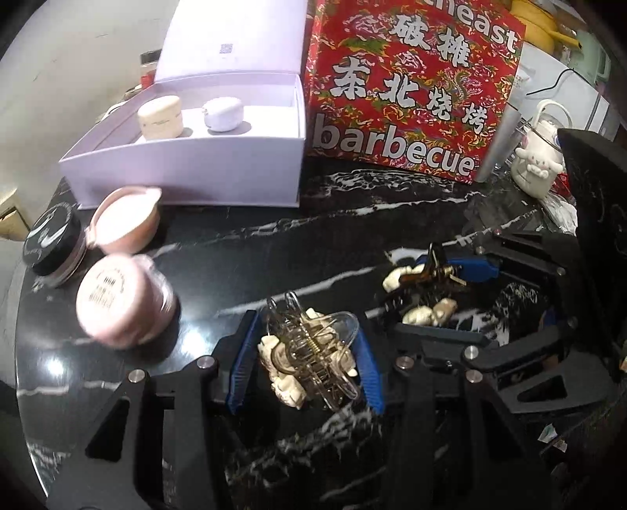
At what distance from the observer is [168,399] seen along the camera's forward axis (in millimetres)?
62

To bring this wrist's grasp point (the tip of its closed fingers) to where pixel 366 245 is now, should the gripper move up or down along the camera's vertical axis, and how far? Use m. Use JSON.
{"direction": "up", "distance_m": 0.039}

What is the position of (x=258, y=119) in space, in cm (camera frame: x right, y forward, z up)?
(-6.2, 27.5, 17.1)

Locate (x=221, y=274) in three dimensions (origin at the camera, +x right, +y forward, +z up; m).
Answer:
(-0.052, 0.143, -0.014)

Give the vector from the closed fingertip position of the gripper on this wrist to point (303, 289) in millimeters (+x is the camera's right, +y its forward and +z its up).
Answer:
(-1, 14, 12)

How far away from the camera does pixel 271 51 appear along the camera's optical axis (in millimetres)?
252

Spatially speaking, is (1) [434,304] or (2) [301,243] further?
(2) [301,243]

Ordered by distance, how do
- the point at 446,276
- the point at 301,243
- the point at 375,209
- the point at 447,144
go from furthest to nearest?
the point at 447,144, the point at 375,209, the point at 301,243, the point at 446,276

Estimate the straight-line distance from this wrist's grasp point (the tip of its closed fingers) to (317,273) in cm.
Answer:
3.1

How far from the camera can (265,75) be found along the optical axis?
26.7cm

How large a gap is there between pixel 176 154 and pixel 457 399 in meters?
0.200

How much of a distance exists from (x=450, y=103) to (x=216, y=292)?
0.284 metres

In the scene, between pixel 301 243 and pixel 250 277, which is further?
pixel 301 243

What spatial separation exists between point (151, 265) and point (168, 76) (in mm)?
311

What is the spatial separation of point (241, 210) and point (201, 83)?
0.251 metres

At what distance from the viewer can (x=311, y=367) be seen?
0.098 m

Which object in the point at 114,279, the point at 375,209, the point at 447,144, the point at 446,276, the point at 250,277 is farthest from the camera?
the point at 447,144

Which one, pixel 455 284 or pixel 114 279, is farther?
pixel 455 284

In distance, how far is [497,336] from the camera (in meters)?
0.136

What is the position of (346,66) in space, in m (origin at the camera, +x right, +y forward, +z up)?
(0.037, 0.169, 0.168)

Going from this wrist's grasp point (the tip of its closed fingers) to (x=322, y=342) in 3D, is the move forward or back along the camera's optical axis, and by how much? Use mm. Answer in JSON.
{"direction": "back", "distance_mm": 25}

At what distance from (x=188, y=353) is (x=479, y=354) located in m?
0.144

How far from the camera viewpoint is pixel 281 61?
260mm

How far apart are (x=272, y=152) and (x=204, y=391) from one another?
138mm

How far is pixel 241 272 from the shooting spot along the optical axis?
14.6 centimetres

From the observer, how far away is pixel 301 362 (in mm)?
98

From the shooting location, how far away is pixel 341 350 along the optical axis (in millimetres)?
101
